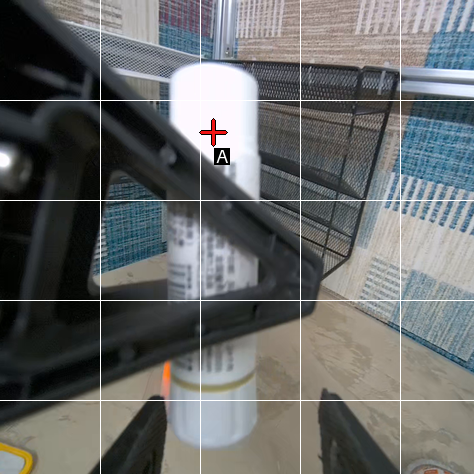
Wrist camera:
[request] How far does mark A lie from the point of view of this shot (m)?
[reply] 0.070 meters.
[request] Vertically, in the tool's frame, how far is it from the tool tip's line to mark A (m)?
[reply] Up: 0.080 meters.
